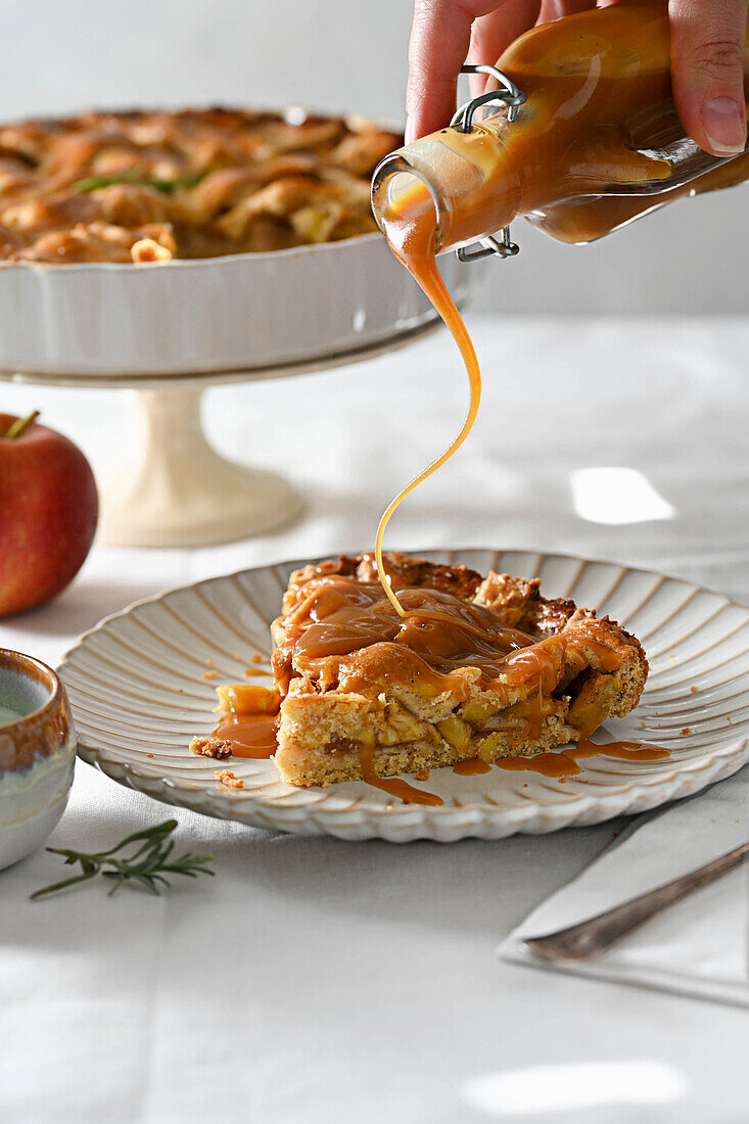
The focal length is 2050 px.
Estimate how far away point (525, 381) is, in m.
1.079
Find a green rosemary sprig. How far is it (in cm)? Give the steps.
Location: (133, 864)
Opposite edges: (32, 894), (212, 855)
Size in the image = √((212 - 32)² + (894 - 855)²) = 184 px
Actual size ≈ 5.1 cm
Depth = focal length · actual size / size in the image = 2050 · 5.1 / 184 = 56.8 cm
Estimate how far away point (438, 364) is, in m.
1.138
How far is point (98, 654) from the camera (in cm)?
65.6
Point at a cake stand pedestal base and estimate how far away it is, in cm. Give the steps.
Location: (185, 482)
Opposite edges: (124, 460), (288, 520)
Size in the image = √((288 - 124)² + (520 - 460)²) = 175 px
Actual size ≈ 7.5 cm
Depth = focal length · actual size / size in the image = 2050 · 7.5 / 175 = 87.9 cm
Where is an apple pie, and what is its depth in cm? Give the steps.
Location: (428, 672)
Opposite edges: (220, 689), (645, 655)
Size in the image = √((645 - 220)² + (689 - 655)²) = 426 px
Actual size ≈ 12.8 cm
Depth = focal length · actual size / size in the image = 2050 · 12.8 / 426 = 61.6 cm
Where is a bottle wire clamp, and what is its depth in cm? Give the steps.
Location: (466, 125)
Opposite edges: (488, 66), (488, 255)
Size in the image = 255 - 66 = 189 px
Actual size ≈ 5.4 cm
Depth = focal length · actual size / size in the image = 2050 · 5.4 / 189 = 58.6 cm
